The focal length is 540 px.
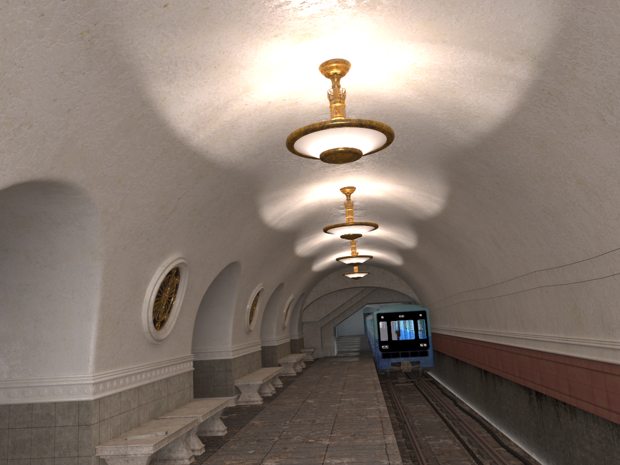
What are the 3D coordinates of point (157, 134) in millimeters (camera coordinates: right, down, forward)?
(-1404, -904, 4932)

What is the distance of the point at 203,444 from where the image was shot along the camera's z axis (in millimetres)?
7684

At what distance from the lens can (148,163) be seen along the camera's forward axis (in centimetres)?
519

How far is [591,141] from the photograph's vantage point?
4.70m

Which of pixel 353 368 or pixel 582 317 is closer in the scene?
pixel 582 317

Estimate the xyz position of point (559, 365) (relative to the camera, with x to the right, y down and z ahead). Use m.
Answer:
(3.61, 1.93, 7.78)

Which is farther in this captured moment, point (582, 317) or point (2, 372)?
point (582, 317)

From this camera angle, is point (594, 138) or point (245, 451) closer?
point (594, 138)

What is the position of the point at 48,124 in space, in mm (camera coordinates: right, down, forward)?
(-1828, -754, 3748)

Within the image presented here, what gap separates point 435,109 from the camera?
19.3 feet

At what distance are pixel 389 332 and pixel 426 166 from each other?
13780 mm

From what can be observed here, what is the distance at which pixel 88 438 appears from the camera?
5.42 m

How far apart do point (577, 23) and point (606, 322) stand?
3.82m

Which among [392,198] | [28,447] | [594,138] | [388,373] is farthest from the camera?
[388,373]

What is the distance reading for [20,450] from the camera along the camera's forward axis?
5.47m

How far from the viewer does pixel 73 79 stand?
364cm

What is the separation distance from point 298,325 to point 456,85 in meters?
19.1

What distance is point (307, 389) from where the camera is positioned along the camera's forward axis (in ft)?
43.6

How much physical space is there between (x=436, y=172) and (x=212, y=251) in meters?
3.67

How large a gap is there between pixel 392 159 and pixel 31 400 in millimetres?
5544

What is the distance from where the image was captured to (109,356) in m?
5.91

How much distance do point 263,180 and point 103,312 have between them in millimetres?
3060

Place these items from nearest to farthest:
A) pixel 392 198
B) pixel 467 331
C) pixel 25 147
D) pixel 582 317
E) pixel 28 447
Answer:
1. pixel 25 147
2. pixel 28 447
3. pixel 582 317
4. pixel 392 198
5. pixel 467 331
